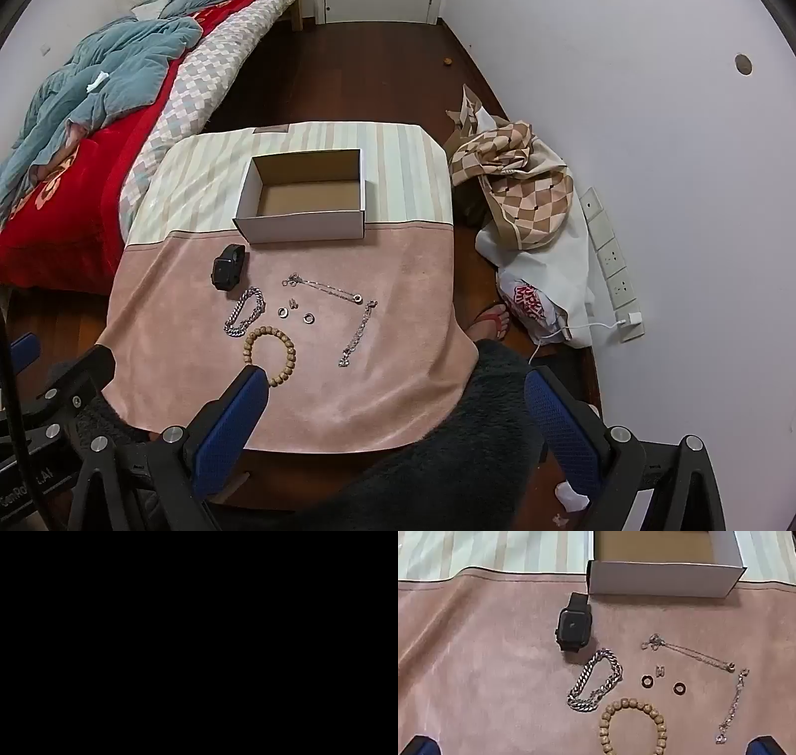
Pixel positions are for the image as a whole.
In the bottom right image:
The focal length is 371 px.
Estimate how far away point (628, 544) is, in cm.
48.3
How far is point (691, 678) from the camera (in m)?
0.41
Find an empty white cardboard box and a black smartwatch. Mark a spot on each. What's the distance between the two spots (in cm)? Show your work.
Empty white cardboard box: at (664, 578), depth ≈ 41.7 cm
Black smartwatch: at (573, 629), depth ≈ 38.1 cm
Offset across the image ≈ 11.7 cm
Depth offset = 41.7 - 38.1 = 3.6 cm
Distance = √(offset across the image² + depth offset²) = √(11.7² + 3.6²) = 12.2 cm
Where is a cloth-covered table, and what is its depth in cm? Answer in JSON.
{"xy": [480, 704], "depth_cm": 38.6}
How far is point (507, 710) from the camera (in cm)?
38.5
